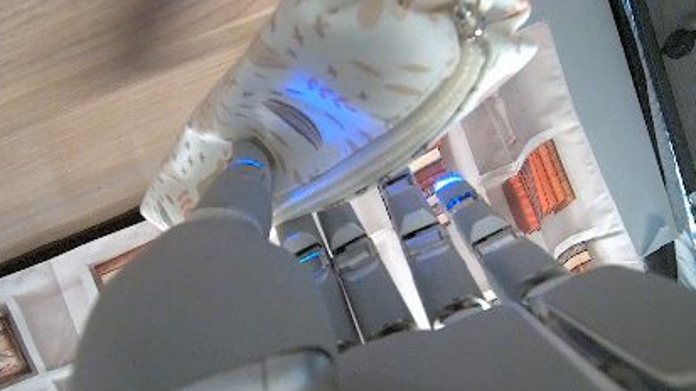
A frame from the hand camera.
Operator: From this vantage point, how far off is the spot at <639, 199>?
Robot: 68.3 inches.
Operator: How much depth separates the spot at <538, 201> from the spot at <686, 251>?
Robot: It's 38.9 inches farther away.
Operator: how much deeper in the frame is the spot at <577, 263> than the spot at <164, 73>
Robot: Estimated 21.7 inches.
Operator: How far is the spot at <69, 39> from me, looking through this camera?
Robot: It's 7.3 inches away.
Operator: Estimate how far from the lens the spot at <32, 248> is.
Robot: The depth is 23.7 inches.
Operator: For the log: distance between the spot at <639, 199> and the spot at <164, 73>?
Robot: I get 78.3 inches.
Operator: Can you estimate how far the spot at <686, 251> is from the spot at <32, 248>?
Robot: They're about 90.2 inches apart.
